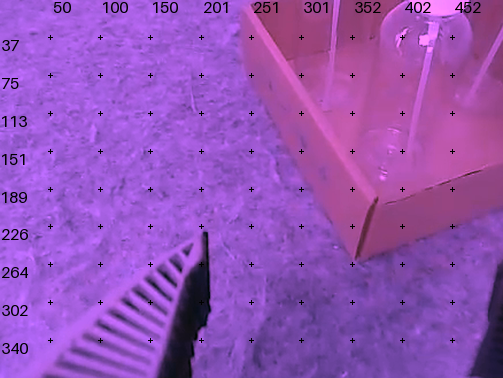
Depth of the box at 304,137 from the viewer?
Relative to the camera, the box at 304,137 sits at a depth of 257 mm.

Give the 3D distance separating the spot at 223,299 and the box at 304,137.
The Euclidean distance from the spot at 223,299 to the box at 304,137 measures 87 mm.

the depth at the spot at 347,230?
The range from the camera to the spot at 347,230 is 243 mm.

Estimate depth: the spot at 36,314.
The spot at 36,314 lies at roughly 241 mm from the camera.

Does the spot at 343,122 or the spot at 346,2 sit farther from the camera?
Seen from the camera, of the spot at 343,122 and the spot at 346,2 the further one is the spot at 343,122.

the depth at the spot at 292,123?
The estimated depth of the spot at 292,123 from the camera is 271 mm.

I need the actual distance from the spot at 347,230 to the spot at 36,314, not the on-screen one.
From the spot at 347,230 to the spot at 36,314 it is 146 mm.

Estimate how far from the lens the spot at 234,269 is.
In this image, the depth of the spot at 234,269 is roughly 250 mm.

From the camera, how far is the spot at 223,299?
The distance from the camera to the spot at 223,299 is 242 mm.

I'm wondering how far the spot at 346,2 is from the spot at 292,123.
Between the spot at 292,123 and the spot at 346,2, the distance is 67 mm.

